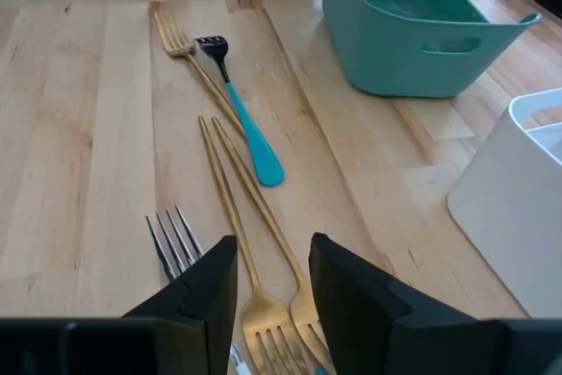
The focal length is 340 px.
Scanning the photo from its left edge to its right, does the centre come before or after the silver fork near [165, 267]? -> after
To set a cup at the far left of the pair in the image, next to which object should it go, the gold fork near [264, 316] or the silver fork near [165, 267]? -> the silver fork
